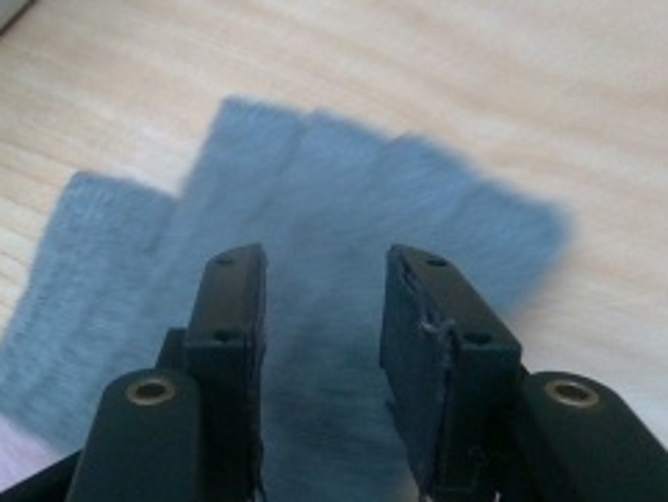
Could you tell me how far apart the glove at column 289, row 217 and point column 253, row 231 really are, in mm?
10 mm

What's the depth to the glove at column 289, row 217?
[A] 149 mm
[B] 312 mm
[A] 149 mm

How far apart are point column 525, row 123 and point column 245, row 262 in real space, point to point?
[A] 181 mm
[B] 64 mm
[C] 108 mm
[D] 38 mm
[C] 108 mm

